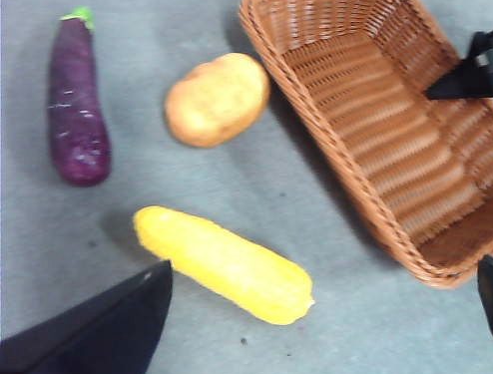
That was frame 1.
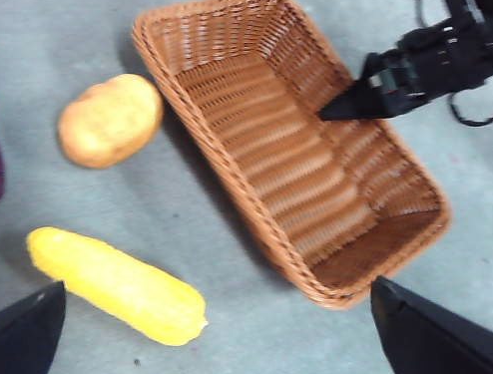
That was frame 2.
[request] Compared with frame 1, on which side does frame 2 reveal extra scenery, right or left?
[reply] right
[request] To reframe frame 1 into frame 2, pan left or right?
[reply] right
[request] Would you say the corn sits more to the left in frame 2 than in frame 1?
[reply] yes
